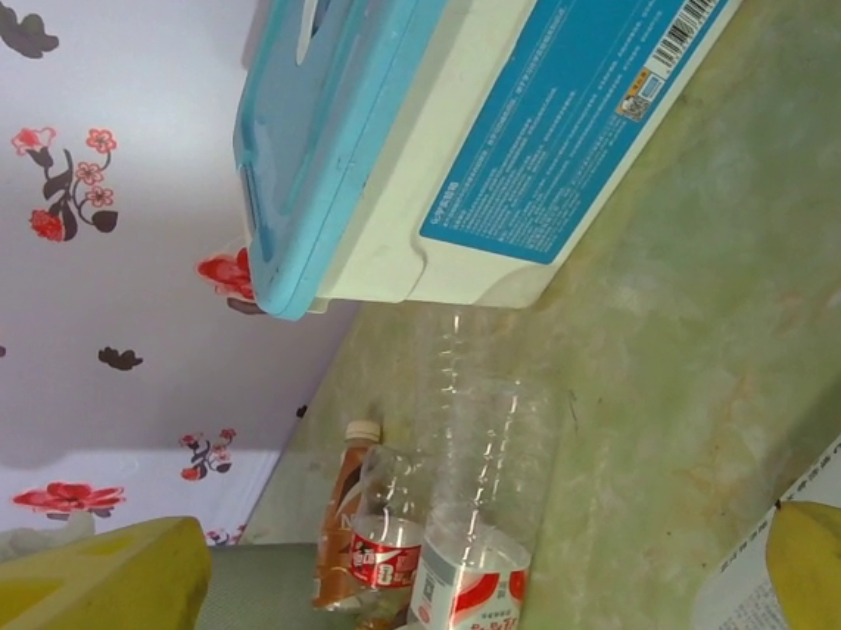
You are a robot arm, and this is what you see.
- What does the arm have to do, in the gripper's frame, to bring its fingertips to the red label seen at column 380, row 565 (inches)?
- 3 inches left, 11 inches down and 9 inches forward in the hand's frame.
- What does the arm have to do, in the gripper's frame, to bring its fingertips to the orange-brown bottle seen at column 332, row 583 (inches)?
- 5 inches left, 13 inches down and 10 inches forward in the hand's frame.
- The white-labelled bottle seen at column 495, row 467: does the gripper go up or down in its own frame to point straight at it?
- To aim directly at the white-labelled bottle seen at column 495, row 467, the end effector must shift, in its own frame, down.
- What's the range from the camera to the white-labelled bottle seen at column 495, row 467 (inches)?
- Maybe 16 inches.
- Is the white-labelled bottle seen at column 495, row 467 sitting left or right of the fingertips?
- My answer: right.
